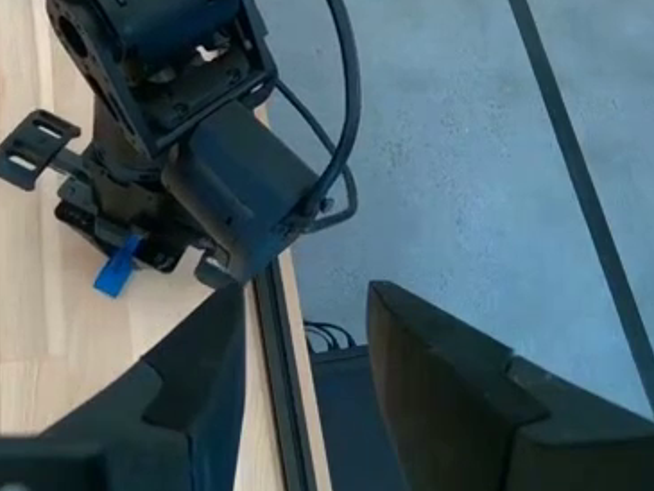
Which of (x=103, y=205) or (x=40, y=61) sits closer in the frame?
(x=103, y=205)

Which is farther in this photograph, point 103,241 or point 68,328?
point 68,328

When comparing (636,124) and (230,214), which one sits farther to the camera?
(636,124)

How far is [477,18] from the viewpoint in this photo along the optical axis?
1927 mm

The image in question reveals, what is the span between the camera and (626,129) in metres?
1.999

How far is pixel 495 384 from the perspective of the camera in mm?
72

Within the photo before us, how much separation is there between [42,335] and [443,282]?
1284 mm

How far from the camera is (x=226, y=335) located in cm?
8.1

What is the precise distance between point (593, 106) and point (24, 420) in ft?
6.597

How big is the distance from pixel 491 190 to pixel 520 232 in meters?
0.140

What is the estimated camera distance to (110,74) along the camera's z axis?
0.220 metres

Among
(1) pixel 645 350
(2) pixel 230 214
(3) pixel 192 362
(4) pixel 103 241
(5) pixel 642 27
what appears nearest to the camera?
(3) pixel 192 362

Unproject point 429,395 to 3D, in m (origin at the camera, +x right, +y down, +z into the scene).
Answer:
(0.013, 0.020, 0.081)

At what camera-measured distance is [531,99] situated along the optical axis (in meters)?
1.895

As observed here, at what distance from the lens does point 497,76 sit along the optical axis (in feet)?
6.157

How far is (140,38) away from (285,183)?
0.290ft

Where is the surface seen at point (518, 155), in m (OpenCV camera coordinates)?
(0.566, -0.274, 1.807)

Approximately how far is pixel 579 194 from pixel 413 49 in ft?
2.192

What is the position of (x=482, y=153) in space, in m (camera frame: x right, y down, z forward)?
(0.450, -0.274, 1.760)

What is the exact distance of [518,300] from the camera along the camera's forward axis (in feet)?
5.410

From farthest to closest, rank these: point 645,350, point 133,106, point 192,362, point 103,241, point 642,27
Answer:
point 642,27 → point 645,350 → point 103,241 → point 133,106 → point 192,362

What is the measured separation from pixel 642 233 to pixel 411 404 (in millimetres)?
2024

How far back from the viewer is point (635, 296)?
5.907 ft
